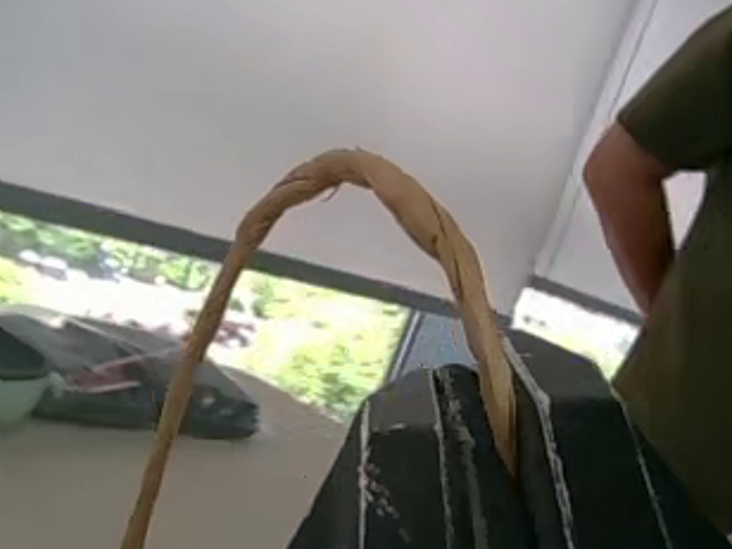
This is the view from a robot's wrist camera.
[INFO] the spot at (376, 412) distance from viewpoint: 7.7 cm
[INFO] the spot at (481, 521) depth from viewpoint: 6.5 cm
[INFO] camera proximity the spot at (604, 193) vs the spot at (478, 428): the spot at (478, 428)
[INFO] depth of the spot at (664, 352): 103.8 cm
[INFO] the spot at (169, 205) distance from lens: 106.5 cm
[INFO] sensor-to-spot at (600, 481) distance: 6.7 cm
